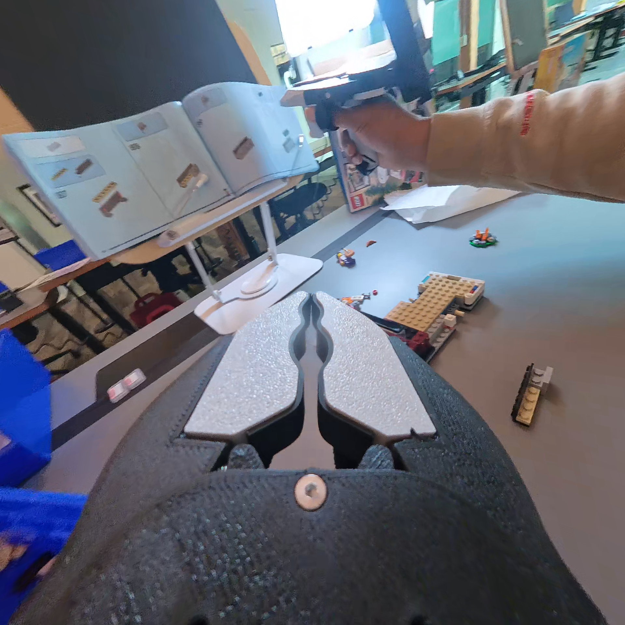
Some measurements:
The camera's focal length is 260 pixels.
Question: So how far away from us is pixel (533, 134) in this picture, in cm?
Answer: I'd say 26.2 cm.

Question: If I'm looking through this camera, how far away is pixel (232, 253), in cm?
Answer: Roughly 277.3 cm.

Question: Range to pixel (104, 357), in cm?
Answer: Its depth is about 47.3 cm.

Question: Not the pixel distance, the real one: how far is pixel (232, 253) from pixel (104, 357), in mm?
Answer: Around 2451 mm.

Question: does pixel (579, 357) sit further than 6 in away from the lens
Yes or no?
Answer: Yes

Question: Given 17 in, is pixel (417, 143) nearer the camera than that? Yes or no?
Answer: Yes

